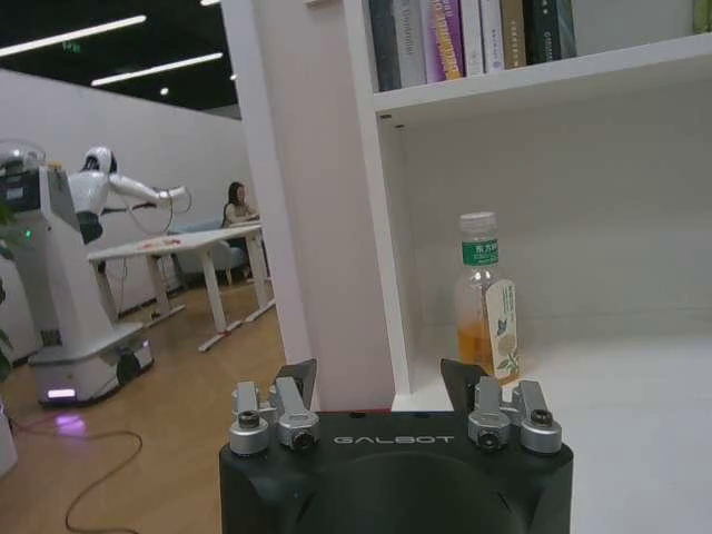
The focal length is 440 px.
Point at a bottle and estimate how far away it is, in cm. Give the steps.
Location: (485, 312)
Endpoints: (455, 300), (514, 296)
Size in the image = √((514 − 455)² + (300 − 296)²) = 59 px
Actual size ≈ 6.6 cm
Depth = focal length × actual size / size in the image = 440 × 6.6 / 59 = 49.2 cm
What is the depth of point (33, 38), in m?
5.480
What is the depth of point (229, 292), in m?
4.742
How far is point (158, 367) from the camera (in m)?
2.862
